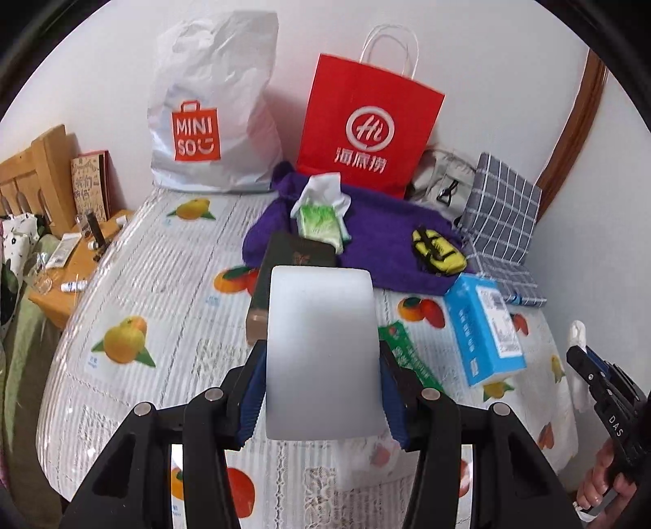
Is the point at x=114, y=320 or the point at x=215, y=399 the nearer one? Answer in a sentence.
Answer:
Pretty sure it's the point at x=215, y=399.
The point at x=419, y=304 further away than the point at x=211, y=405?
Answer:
yes
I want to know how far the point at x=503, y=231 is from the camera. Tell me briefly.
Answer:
About 45.3 centimeters.
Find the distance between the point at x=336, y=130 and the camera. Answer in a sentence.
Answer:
That's 37.7 centimeters.
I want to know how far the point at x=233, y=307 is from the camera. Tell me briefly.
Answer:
Depth: 27.8 centimeters.
